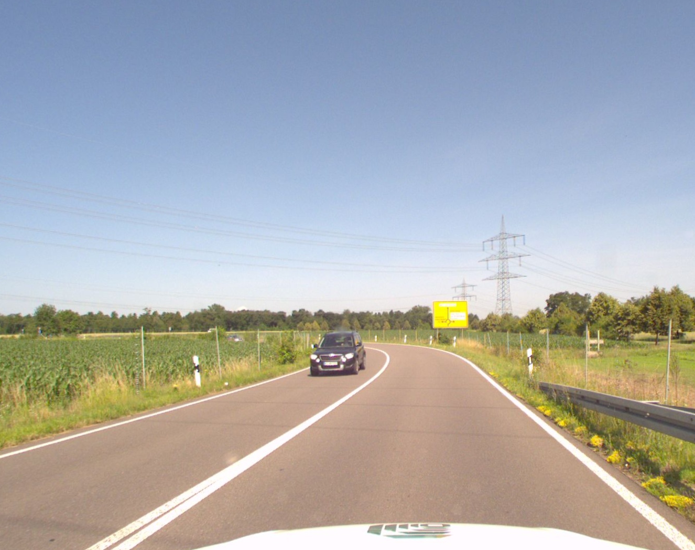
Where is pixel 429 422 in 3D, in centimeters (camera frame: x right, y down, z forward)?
(138, 240, 811)

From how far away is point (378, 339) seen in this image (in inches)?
2749

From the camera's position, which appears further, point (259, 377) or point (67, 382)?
point (259, 377)

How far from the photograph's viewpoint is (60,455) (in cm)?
703

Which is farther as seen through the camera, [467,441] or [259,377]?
[259,377]

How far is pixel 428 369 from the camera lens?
64.3 ft

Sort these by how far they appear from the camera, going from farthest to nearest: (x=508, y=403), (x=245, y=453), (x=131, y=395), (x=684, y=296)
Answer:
(x=684, y=296) > (x=131, y=395) > (x=508, y=403) > (x=245, y=453)

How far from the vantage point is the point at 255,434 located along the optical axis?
25.6ft

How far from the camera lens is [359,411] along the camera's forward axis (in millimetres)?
9690

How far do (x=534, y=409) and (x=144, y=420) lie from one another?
7.38 metres

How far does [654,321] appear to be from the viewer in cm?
5788

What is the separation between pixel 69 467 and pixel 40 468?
0.37 meters

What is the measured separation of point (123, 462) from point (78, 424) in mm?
3680

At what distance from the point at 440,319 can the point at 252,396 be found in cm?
3766

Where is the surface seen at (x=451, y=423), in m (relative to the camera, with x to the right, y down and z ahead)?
(1.74, 2.43, 8.09)

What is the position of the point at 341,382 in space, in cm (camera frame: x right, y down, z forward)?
(-11, 337, 1590)

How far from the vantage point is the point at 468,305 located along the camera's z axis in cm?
4908

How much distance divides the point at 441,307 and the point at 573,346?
14316mm

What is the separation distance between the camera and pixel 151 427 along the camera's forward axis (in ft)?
29.2

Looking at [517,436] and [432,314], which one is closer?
[517,436]

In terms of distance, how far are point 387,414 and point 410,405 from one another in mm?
1099

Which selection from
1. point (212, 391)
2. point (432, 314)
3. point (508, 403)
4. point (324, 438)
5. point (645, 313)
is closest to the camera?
point (324, 438)

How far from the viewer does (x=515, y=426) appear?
24.7ft
